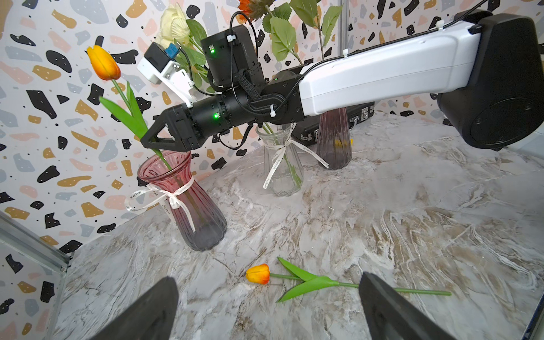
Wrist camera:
Ignoring sideways offset, the pink-red ribbed vase near (190, 204) is ahead of the fingertips along the gripper's axis by 0.255 m.
The pink-red ribbed vase near (190, 204) is positioned to the gripper's left.
